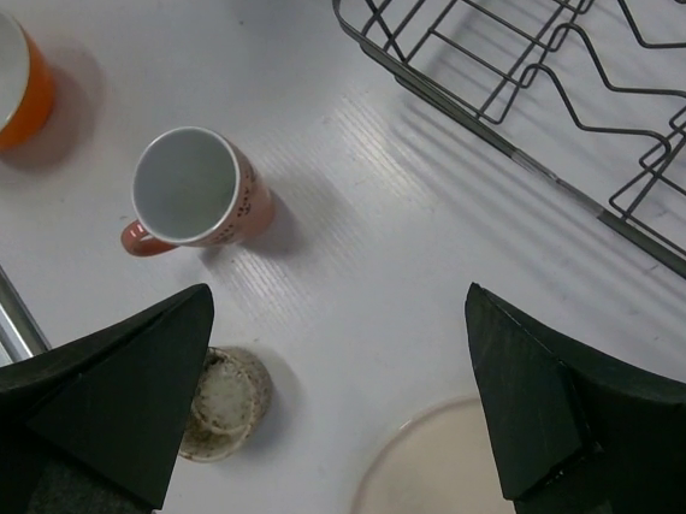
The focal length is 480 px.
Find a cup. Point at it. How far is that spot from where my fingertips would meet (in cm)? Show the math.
Where the fingertips would meet: at (336, 297), depth ~ 14.9 cm
Cup: at (201, 195), depth ~ 30.9 cm
Forward = object depth - fingertip depth = 30.9 - 14.9 = 16.0 cm
Right of the fingertips ~ -9.4 cm
Down from the fingertips ~ -4.7 cm
Distance = sqrt(forward**2 + right**2 + down**2) = sqrt(16.0**2 + (-9.4)**2 + (-4.7)**2) = 19.1 cm
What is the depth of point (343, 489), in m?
0.318
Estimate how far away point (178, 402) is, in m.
0.122
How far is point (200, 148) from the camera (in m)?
0.284
